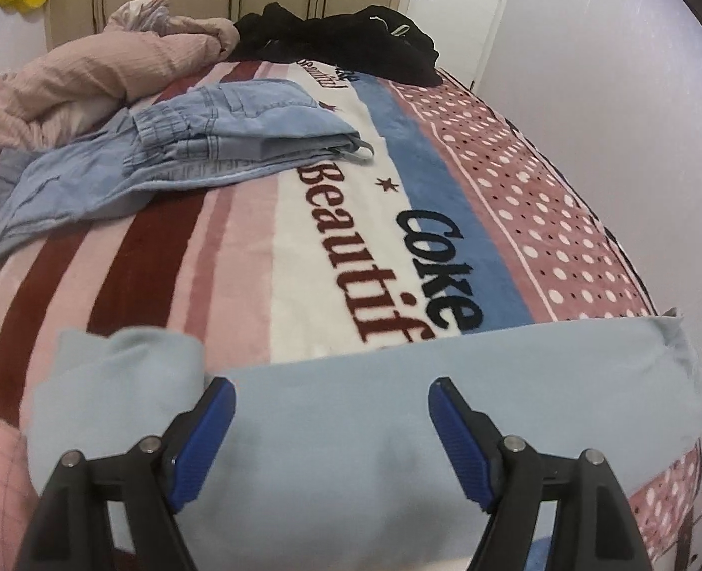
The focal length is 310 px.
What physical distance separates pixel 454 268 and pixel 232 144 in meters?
0.253

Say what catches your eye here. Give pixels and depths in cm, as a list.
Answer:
- blanket (245, 272): 22.9 cm

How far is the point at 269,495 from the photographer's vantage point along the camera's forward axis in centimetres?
13.6

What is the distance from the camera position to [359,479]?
15.1 centimetres

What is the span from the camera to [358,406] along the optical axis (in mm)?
180

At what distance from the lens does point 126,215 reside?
0.819 ft

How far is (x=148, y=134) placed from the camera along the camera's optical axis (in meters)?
0.239

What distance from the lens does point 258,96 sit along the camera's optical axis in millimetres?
326

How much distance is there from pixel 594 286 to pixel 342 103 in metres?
0.488

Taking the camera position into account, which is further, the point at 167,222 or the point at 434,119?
the point at 434,119

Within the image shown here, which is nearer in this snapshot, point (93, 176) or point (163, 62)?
point (93, 176)

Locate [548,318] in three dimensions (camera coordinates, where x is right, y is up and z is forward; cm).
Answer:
(18.7, -2.9, 24.5)

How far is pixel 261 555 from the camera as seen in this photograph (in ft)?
0.369

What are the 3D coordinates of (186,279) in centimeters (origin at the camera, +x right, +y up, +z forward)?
(-12.7, 0.6, 21.4)

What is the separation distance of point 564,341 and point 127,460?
0.310 m

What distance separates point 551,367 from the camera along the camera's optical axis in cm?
21.0

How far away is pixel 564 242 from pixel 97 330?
50.9 cm

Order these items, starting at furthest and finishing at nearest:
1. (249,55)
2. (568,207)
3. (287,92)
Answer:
(249,55) → (568,207) → (287,92)
